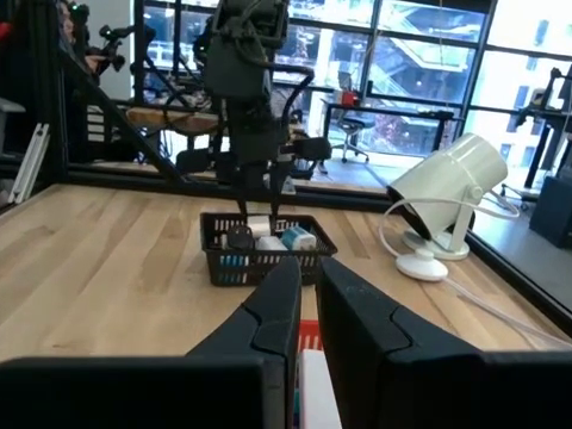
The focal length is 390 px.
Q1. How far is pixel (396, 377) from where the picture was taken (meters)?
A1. Somewhere near 0.06 meters.

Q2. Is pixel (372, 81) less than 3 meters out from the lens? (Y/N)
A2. N

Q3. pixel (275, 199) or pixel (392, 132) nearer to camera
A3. Pixel (275, 199) sits closer.

